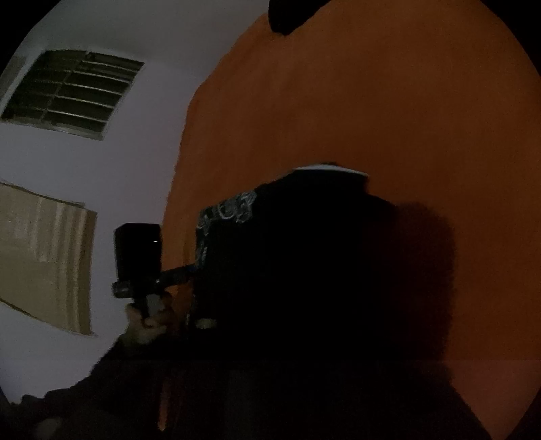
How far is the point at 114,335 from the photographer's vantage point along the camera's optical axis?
2.598 ft

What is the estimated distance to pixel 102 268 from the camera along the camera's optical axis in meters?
0.760

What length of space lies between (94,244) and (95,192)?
25.1cm

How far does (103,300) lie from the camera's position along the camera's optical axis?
76.5 cm

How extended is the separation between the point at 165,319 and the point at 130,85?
1247mm

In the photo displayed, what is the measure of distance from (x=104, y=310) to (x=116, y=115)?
3.314 feet

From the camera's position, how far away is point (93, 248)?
2.392 feet

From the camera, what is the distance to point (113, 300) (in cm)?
79.7

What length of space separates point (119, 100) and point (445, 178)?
4.318 feet

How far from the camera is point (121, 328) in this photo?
0.819m

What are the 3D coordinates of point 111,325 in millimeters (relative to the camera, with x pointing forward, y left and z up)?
(782, 853, -521)

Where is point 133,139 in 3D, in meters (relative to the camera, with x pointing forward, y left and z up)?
(0.774, 0.653, 0.420)

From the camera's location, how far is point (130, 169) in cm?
78.2

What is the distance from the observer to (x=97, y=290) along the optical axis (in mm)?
743

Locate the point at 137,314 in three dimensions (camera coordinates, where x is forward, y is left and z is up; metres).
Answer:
(0.230, 0.186, -0.121)

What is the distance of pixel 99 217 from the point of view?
73.6 centimetres

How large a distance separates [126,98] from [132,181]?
0.479 m
